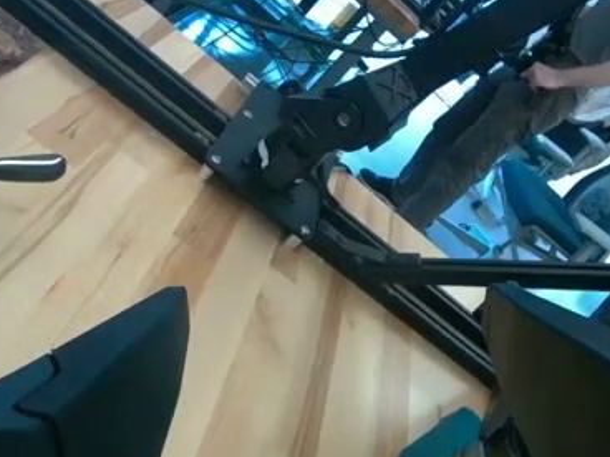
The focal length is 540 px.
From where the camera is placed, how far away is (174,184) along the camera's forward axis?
0.466 metres

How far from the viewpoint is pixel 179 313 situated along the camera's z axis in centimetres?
9.7

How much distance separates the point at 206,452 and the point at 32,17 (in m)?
0.392

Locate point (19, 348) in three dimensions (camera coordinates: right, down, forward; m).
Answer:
(-0.161, 0.068, 0.300)

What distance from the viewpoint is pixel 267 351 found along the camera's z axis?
42.1 centimetres

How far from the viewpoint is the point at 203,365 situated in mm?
376

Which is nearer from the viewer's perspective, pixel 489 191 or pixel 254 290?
pixel 254 290

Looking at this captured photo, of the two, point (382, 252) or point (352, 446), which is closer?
point (352, 446)

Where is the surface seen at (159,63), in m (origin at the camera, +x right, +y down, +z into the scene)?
(-0.147, -0.167, 0.535)

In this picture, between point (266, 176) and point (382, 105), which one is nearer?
point (382, 105)

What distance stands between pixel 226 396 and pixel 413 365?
0.763ft

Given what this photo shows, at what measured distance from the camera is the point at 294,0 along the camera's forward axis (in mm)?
2746

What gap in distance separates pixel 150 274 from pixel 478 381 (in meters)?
0.395

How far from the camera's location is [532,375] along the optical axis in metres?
0.090

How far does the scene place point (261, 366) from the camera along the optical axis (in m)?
0.409

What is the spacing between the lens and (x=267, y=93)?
0.609 meters

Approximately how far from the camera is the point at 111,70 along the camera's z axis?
0.478 meters

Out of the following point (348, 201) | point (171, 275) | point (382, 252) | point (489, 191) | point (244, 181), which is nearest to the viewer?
point (171, 275)

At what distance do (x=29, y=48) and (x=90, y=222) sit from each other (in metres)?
0.180

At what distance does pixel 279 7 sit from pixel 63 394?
110.07 inches

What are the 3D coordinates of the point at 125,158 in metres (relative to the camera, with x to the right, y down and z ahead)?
(-0.151, -0.059, 0.445)

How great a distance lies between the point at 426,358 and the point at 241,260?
0.232 m

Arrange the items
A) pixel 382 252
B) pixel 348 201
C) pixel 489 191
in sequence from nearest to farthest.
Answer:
pixel 382 252
pixel 348 201
pixel 489 191
